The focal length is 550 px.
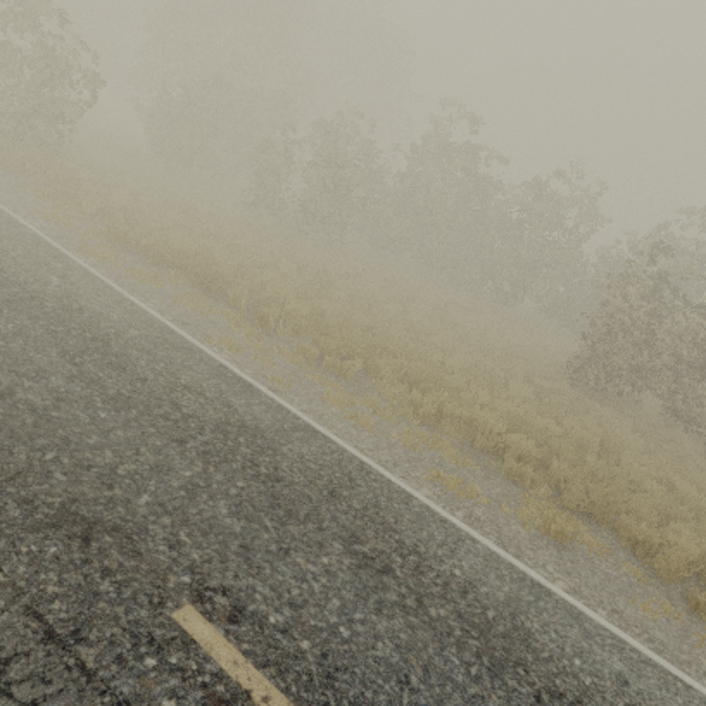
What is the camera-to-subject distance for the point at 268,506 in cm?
561

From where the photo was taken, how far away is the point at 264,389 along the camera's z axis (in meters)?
8.31

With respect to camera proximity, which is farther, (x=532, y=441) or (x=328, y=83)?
(x=328, y=83)

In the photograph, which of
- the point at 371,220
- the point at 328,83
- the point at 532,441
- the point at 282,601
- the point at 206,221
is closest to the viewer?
the point at 282,601

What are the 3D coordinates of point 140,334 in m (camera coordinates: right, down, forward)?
(-3.12, -0.29, 8.34)

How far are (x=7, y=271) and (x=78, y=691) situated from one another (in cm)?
703

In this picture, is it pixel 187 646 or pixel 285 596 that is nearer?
pixel 187 646

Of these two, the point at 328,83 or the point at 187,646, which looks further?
the point at 328,83

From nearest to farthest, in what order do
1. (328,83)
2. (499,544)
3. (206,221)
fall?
1. (499,544)
2. (206,221)
3. (328,83)

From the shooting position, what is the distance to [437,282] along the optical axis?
25.1m

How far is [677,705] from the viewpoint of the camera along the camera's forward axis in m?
5.22

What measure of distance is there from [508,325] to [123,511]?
18554 millimetres

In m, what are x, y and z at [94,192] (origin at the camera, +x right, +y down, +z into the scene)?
(-7.19, -4.51, 15.67)

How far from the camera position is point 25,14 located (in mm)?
16567

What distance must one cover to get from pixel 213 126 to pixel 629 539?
22749 mm

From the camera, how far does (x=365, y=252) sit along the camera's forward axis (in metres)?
24.8

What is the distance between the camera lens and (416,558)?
5780 millimetres

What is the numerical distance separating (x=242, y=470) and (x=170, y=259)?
25.5ft

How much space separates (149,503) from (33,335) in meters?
3.29

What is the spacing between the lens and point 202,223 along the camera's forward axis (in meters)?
17.4

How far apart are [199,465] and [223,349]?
3869 mm

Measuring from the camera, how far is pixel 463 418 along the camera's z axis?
10.3 meters
